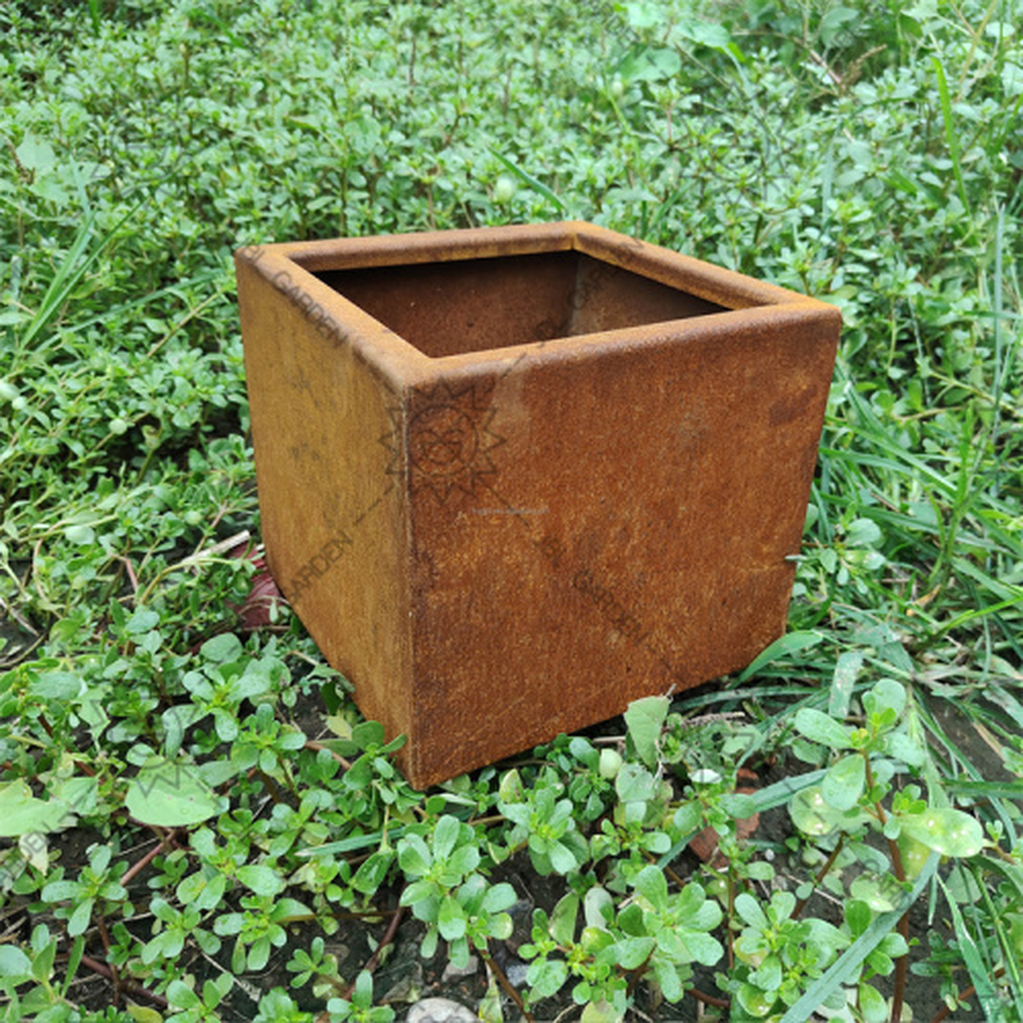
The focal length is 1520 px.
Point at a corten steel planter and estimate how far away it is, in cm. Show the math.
Pixel: (528, 469)
Edges: (258, 453), (807, 490)
Size in pixels = √((807 - 258)² + (490 - 453)²) = 550 px
Real size ≈ 23.2 cm
Distance = focal length × real size / size in pixels = 1520 × 23.2 / 550 = 64.1 cm
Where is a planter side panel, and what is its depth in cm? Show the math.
Pixel: (332, 494)
Edges: (271, 273), (393, 735)
Size in pixels = √((393 - 271)² + (735 - 273)²) = 478 px
Real size ≈ 20.5 cm
Distance = focal length × real size / size in pixels = 1520 × 20.5 / 478 = 65.2 cm
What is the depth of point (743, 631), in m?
0.709
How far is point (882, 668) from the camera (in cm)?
72.5
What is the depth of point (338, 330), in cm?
60.5
